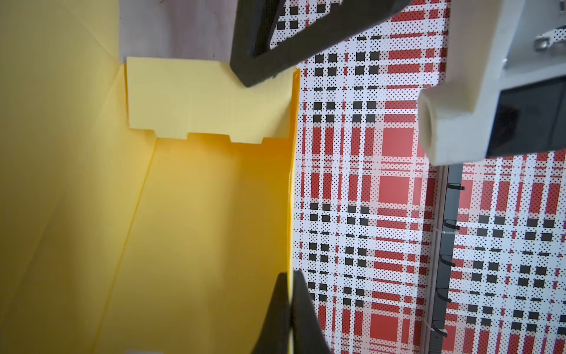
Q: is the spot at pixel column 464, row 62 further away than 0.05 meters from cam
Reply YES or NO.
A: YES.
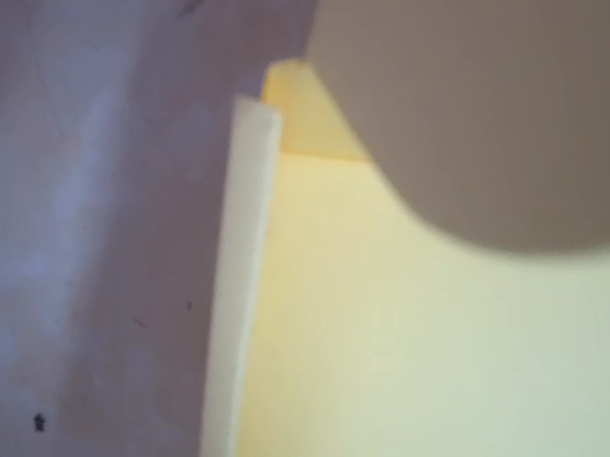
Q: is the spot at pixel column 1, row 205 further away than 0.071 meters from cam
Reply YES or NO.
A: YES.
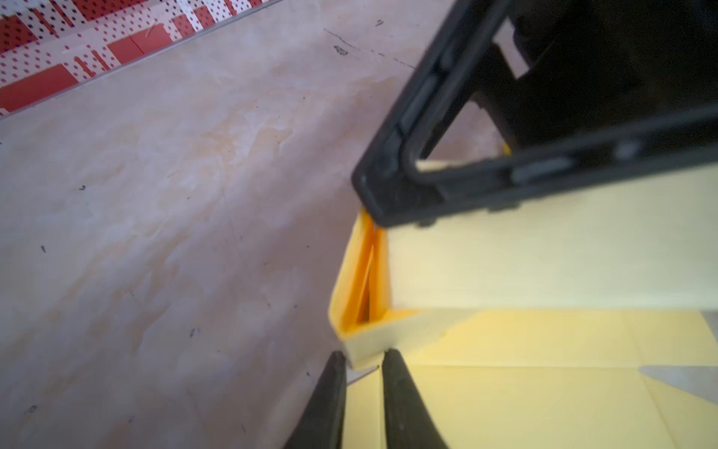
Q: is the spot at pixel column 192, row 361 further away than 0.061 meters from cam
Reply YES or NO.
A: YES.
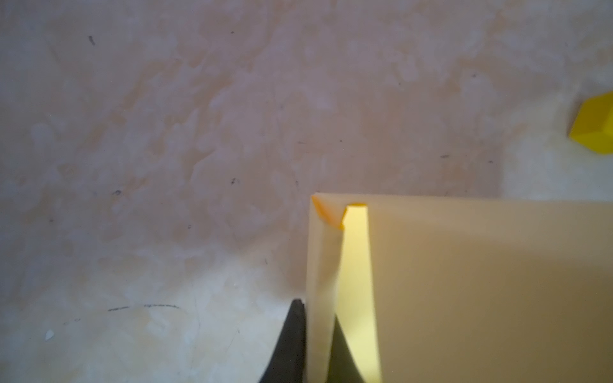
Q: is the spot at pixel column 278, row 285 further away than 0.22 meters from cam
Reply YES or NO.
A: NO.
